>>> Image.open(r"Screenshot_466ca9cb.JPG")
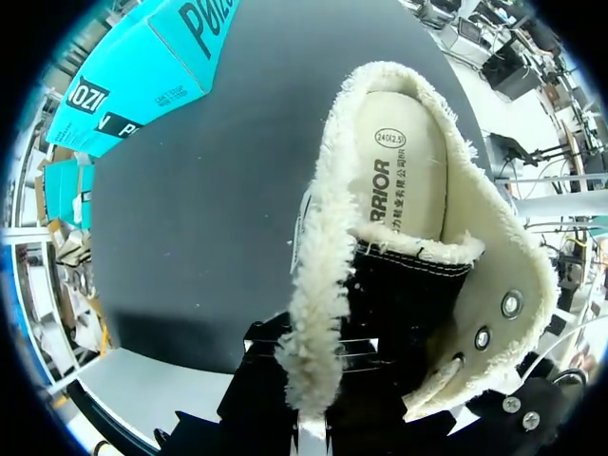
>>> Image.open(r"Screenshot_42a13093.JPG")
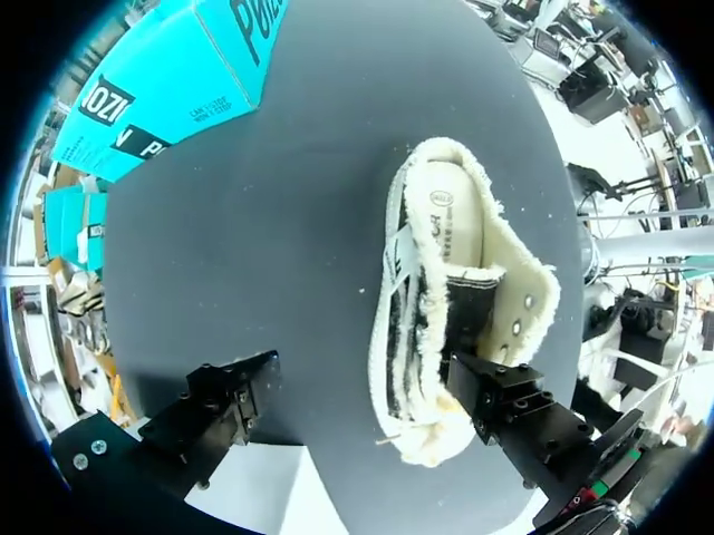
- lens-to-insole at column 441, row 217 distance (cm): 16.8
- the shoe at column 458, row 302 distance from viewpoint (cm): 12.9
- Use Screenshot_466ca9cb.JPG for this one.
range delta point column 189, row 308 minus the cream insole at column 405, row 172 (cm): 9.8
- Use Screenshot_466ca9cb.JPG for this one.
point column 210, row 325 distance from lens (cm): 19.8
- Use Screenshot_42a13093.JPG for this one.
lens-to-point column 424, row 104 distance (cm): 19.5
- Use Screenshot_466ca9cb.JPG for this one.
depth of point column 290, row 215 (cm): 19.6
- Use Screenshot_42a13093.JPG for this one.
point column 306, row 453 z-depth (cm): 19.5
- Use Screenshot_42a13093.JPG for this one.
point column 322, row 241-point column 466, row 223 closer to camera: point column 466, row 223
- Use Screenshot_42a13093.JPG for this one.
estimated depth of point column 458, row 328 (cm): 13.3
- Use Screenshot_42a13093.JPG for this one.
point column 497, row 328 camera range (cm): 12.8
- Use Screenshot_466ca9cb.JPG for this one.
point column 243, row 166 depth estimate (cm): 19.5
